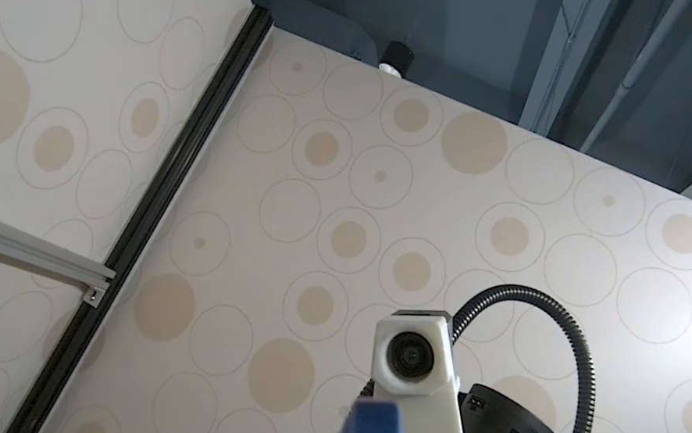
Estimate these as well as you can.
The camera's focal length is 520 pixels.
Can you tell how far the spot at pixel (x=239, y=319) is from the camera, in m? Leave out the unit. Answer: 0.817
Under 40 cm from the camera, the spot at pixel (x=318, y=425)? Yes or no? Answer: no
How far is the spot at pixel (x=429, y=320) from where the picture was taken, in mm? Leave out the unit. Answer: 237
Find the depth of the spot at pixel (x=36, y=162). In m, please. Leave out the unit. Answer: 0.666
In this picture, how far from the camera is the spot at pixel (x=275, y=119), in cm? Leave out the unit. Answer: 90.6
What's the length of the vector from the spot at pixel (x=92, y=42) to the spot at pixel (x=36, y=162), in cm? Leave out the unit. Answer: 15.3
